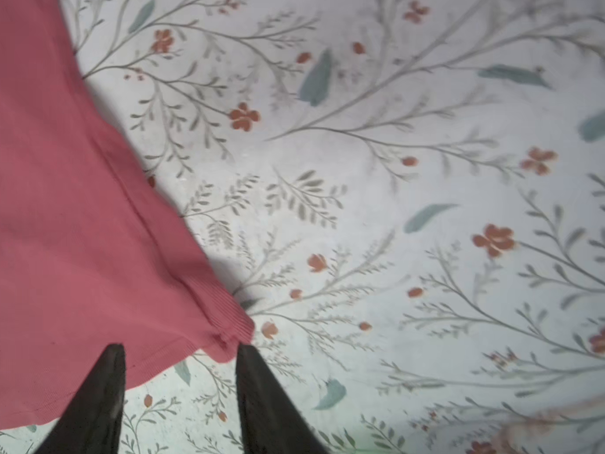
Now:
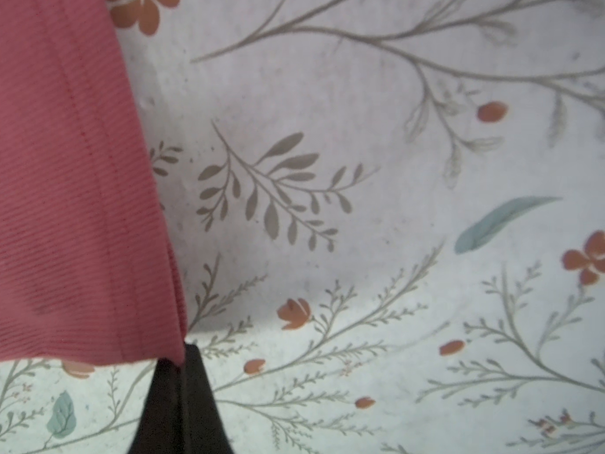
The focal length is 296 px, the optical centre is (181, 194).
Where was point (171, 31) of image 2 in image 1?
[255, 129]
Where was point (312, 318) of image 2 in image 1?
[326, 266]
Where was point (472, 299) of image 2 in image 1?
[421, 261]
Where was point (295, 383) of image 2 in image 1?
[319, 307]
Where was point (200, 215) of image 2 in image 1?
[266, 207]
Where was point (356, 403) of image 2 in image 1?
[359, 326]
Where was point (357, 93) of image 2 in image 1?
[339, 153]
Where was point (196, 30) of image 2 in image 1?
[266, 129]
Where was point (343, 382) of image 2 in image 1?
[349, 309]
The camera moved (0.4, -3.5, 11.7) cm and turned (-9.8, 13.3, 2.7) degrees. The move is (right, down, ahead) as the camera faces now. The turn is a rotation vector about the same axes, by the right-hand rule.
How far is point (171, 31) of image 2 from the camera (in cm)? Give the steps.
In image 1: (255, 129)
Lens distortion: small, but non-square pixels can throw off triangulation
Estimated depth ≈ 7.9 cm
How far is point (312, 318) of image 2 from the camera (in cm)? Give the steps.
In image 1: (326, 266)
Lens distortion: small, but non-square pixels can throw off triangulation
Estimated depth ≈ 10.5 cm
